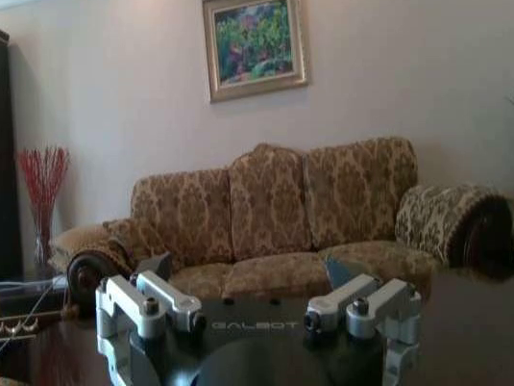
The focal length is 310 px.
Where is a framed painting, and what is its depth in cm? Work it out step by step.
Location: (255, 40)
Endpoints: (206, 48), (305, 34)
Apparent span = √((305 - 206)² + (48 - 34)²) = 100 px
Physical span ≈ 81.5 cm
Depth = focal length · physical span / apparent span = 310 · 81.5 / 100 = 252.7 cm
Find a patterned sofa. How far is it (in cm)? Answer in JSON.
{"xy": [283, 214], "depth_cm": 214.6}
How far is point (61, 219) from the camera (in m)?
2.696
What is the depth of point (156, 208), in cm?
227.1
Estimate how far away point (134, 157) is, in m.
2.647
